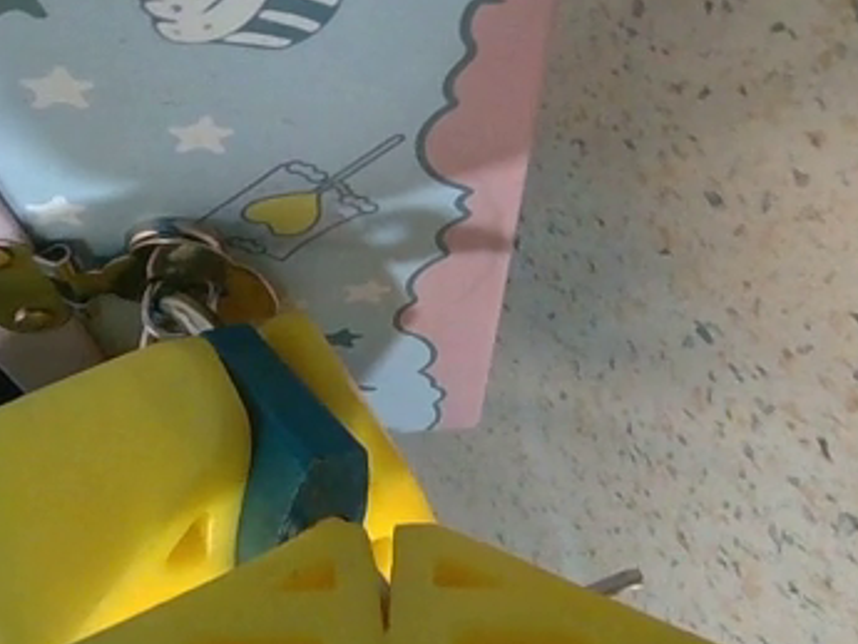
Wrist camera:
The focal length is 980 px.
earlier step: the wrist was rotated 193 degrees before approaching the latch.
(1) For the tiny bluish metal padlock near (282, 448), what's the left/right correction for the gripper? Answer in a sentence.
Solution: The side-to-side move that centers the gripper on the tiny bluish metal padlock near (282, 448) is 1 centimetre left.
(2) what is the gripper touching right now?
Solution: its yellow fingers are up against a small teal-blue block that looks like a padlock, next to a metal latch.
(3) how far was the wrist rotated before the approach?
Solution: 193 degrees
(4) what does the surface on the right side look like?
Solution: it's a pale beige-grey speckled surface with little dark flecks.
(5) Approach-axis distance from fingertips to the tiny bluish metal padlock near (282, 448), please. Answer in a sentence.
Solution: The remaining forward travel before the fingers are even with the tiny bluish metal padlock near (282, 448) is 1 centimetre.
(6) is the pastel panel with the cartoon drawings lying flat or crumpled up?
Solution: it looks flat and smooth, not crumpled.
